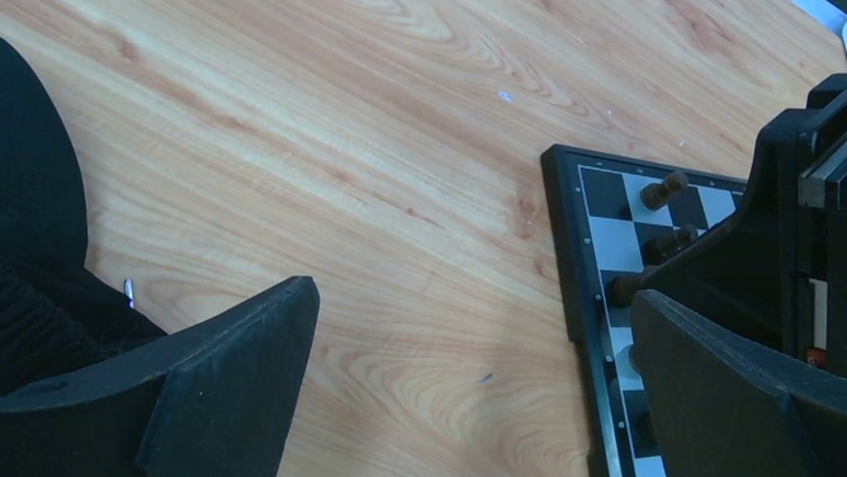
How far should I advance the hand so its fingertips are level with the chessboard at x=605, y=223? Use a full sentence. The chessboard lies ahead of the gripper tips, along the gripper axis, by 12.0 centimeters.
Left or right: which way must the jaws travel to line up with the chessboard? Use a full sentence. With respect to the fingers, the chessboard is located on the right.
